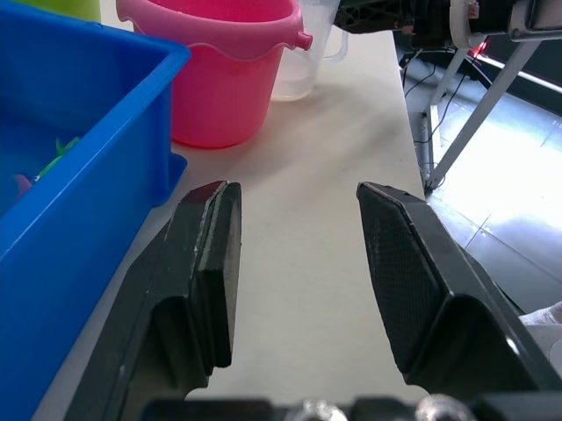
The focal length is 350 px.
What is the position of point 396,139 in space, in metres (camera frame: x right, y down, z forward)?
(0.112, -0.063, 0.319)

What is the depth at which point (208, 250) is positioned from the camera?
0.062 m

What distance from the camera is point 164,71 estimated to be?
0.504 feet

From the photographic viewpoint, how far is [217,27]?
189 mm

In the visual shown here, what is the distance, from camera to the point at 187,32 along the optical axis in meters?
0.189

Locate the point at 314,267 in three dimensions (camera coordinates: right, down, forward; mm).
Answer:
(22, 34, 196)

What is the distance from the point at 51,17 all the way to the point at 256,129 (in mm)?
142

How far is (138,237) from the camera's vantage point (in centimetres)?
18.7

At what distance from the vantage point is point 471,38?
269 mm

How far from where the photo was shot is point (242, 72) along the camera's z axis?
0.216 m

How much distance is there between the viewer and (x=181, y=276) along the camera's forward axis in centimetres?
5.7

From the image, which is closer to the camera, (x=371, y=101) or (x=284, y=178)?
(x=284, y=178)

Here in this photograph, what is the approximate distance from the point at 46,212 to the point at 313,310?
0.128 m

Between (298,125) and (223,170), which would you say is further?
(298,125)

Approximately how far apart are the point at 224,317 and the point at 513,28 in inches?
11.83

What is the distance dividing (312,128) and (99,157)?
21.8 cm

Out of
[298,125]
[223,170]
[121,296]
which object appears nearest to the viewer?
[121,296]
